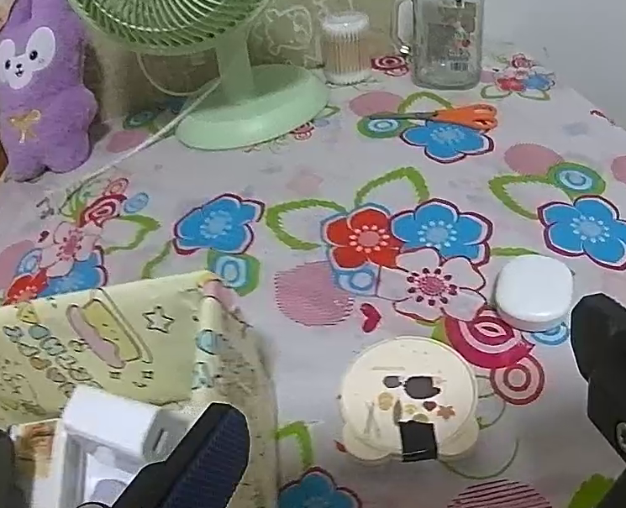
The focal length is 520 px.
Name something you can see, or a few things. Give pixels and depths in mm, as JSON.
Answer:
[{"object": "yellow patterned storage box", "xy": [128, 348], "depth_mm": 242}]

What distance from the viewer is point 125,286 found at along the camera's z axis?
22.7cm

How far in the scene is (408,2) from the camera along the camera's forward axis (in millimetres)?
605

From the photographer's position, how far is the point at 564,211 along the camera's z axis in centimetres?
35.7

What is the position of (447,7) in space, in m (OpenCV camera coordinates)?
(0.126, -0.257, 0.480)

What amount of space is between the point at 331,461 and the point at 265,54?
528mm

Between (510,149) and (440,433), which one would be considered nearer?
(440,433)

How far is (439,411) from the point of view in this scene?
0.248 metres

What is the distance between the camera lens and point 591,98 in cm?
72.8

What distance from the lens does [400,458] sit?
0.783 ft

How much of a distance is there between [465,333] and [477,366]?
0.021 meters

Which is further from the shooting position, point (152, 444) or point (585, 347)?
point (152, 444)

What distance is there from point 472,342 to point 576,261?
10.5cm

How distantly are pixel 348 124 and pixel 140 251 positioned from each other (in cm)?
23.8

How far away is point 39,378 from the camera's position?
0.252 meters

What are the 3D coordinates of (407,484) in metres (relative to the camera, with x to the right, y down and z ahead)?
(0.042, 0.112, 0.232)

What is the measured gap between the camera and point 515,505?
0.687 ft

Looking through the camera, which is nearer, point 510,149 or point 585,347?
point 585,347
